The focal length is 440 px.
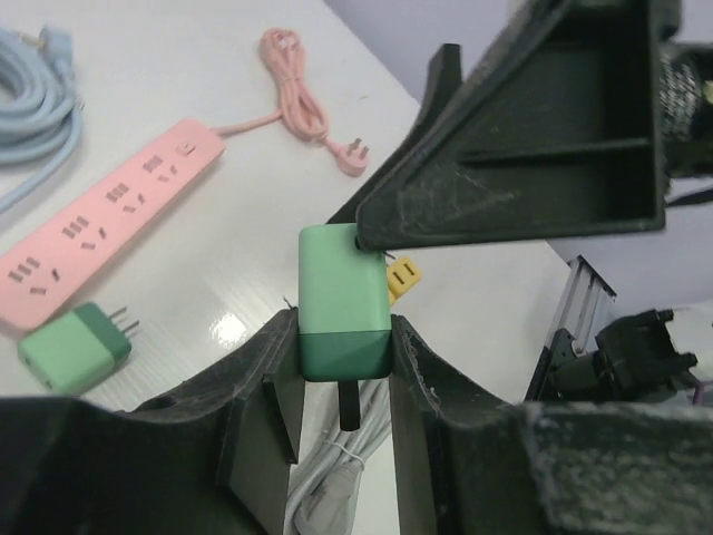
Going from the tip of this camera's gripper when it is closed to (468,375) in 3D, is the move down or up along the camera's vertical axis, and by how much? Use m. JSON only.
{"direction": "down", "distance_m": 0.092}

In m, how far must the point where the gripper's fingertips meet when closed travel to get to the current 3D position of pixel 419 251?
0.38

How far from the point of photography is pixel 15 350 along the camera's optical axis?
0.26m

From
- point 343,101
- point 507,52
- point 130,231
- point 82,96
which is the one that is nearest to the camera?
point 507,52

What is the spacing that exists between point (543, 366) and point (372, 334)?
18.90 inches

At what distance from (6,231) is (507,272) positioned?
0.54 meters

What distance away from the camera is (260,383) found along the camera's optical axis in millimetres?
84

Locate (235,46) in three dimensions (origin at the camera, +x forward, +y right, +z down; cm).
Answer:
(52.4, -15.3, -27.3)

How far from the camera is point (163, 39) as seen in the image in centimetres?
46.1

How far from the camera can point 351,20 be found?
2.426ft

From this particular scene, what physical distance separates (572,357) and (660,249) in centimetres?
26.2

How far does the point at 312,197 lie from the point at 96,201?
8.32 inches

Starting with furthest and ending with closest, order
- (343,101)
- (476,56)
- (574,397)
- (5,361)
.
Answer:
(476,56) > (343,101) > (574,397) > (5,361)

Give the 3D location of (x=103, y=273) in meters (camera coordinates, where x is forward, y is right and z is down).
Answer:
(0.305, -0.182, 0.001)

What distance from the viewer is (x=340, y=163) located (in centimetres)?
51.1

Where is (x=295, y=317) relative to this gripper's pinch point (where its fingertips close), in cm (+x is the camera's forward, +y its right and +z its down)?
(-1.8, -1.5, -0.2)

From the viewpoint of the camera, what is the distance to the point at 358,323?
0.402 feet

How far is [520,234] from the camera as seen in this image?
0.12m

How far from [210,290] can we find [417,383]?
0.957 feet

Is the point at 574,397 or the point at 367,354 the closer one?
the point at 367,354

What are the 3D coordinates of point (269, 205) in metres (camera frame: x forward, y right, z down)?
(0.424, -0.090, -0.064)

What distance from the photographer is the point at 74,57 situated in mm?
386

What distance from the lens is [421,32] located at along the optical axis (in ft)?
2.27

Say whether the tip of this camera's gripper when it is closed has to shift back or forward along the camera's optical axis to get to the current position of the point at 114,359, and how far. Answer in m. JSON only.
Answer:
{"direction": "forward", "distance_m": 0.110}

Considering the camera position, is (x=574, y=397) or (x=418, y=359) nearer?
(x=418, y=359)

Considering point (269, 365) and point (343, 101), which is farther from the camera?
point (343, 101)

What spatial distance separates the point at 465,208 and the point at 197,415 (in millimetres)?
101
